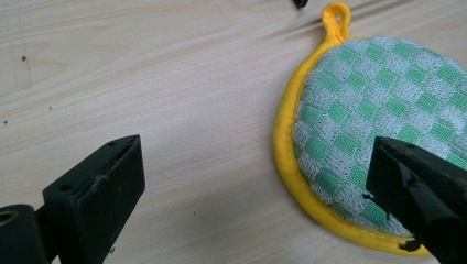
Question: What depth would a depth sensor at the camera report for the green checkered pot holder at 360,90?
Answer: 125 mm

